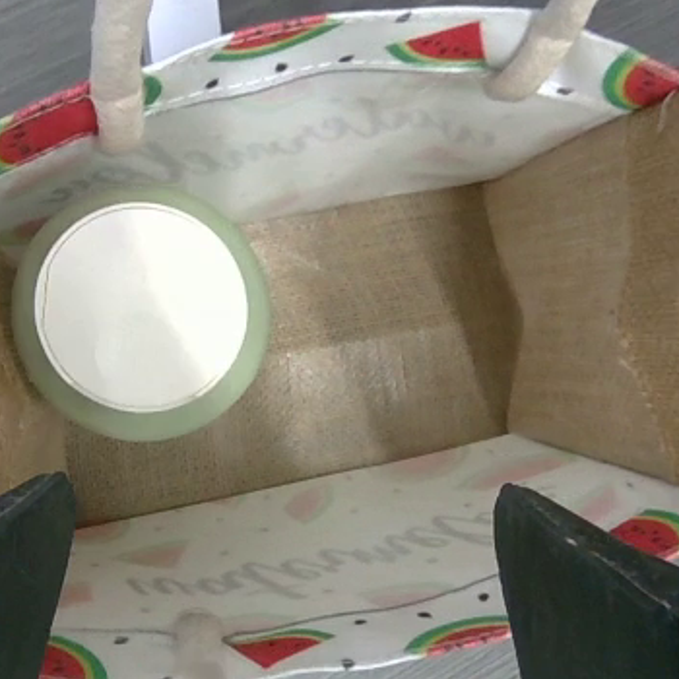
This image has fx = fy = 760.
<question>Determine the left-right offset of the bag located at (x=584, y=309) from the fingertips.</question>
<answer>100 mm to the right</answer>
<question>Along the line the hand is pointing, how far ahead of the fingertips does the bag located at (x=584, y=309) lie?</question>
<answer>106 mm</answer>
